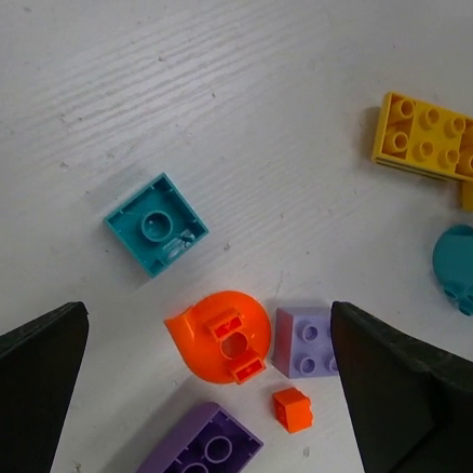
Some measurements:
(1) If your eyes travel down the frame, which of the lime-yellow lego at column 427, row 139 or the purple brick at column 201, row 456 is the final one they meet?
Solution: the purple brick
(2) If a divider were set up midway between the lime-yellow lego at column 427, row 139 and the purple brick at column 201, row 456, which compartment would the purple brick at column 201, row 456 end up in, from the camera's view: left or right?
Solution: left
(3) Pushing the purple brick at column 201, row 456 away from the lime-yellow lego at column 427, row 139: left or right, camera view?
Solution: left
